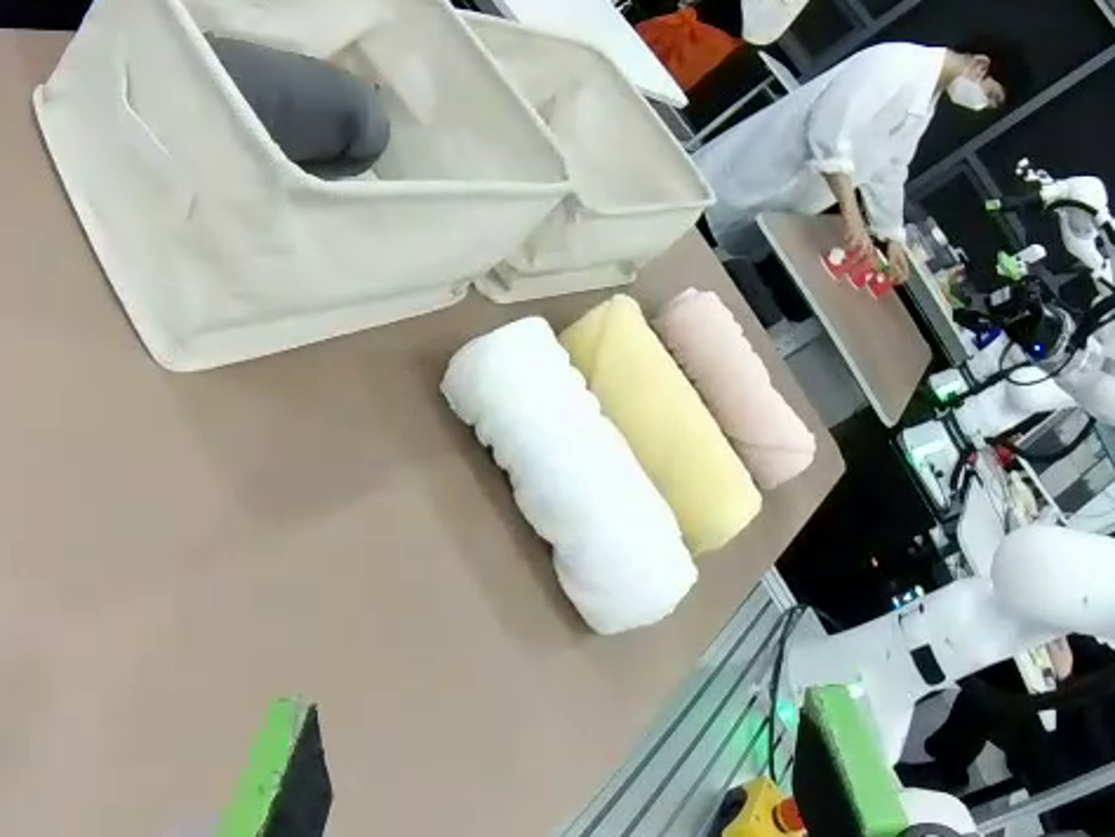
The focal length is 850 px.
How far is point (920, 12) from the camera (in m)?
3.202
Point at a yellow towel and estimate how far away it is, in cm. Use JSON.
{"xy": [636, 382], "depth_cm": 65.2}
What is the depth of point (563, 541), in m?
0.528
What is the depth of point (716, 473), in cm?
64.8
